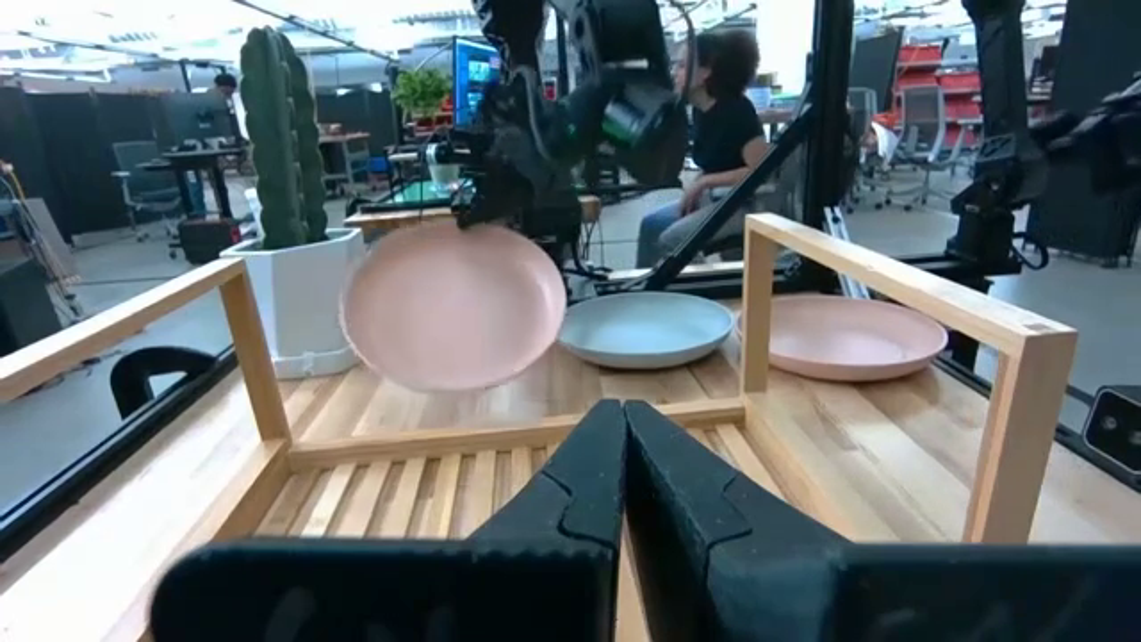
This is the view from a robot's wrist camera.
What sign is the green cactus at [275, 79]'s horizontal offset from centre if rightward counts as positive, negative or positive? negative
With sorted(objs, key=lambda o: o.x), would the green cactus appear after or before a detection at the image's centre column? before
